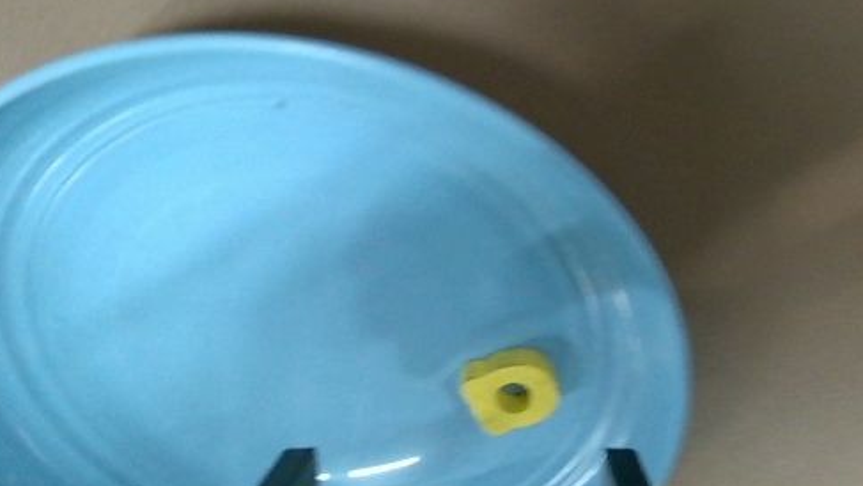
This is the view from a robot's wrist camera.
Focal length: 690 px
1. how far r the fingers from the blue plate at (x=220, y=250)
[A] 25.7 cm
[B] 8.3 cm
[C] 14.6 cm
B
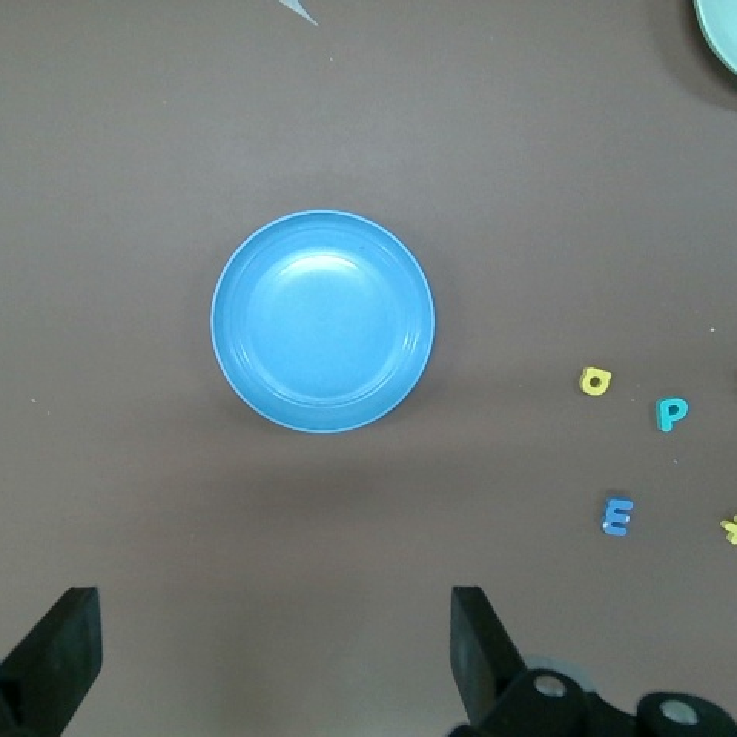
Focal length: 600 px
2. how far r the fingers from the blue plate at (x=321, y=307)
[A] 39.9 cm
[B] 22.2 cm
A
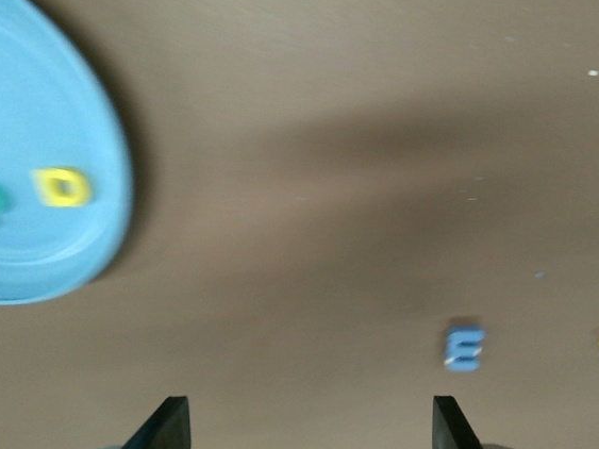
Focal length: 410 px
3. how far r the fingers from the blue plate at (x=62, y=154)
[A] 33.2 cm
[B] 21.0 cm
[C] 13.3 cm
B
